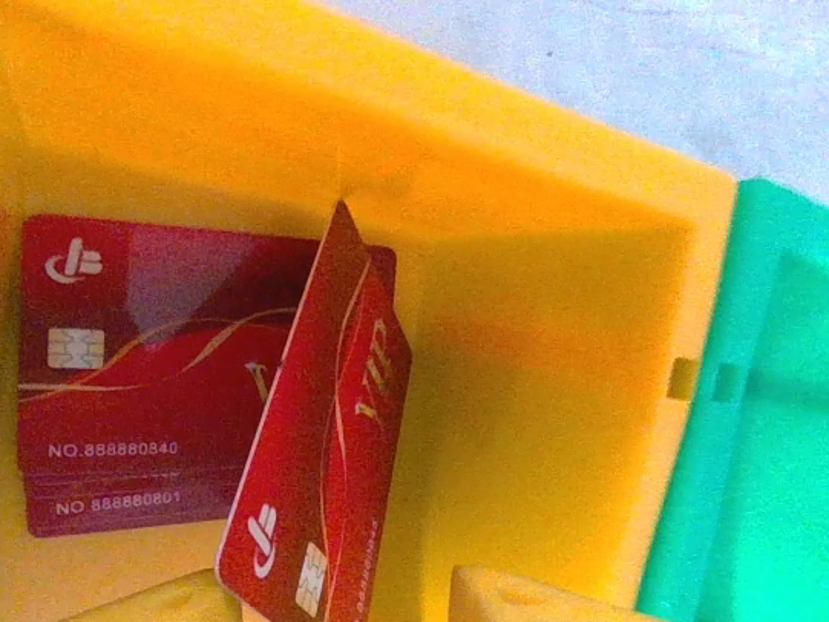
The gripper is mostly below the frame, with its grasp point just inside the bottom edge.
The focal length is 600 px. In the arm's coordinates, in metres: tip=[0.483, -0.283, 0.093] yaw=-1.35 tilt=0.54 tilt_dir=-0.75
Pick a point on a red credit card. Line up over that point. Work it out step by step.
Red credit card: pixel (298, 552)
Spot straight below the gripper: (305, 556)
Offset right in the picture ≈ -0.002 m
Offset up in the picture ≈ 0.000 m
Picture right, in the arm's axes = (cos(yaw), sin(yaw)) = (cos(-1.35), sin(-1.35)) = (0.219, -0.976)
Picture up, in the arm's axes = (-sin(yaw), cos(yaw)) = (0.976, 0.219)
Move = offset right × picture right + offset up × picture up = -0.002 × (0.219, -0.976) + 0.000 × (0.976, 0.219) = (0.000, 0.002) m
New position = tip + move = (0.483, -0.283) + (0.000, 0.002) = (0.483, -0.281) m
Length of the move = √(0.000² + 0.002²) = 0.002 m
Lined up before moving (within 0.02 m)? 0.002 < 0.02, so yes
